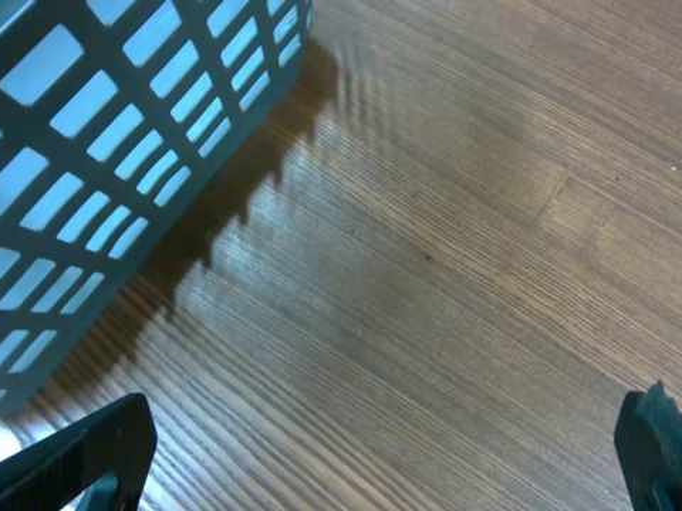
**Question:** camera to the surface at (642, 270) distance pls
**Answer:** About 28.2 cm

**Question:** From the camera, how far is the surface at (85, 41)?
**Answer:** About 15.6 cm

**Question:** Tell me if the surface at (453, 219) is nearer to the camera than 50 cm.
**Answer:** Yes

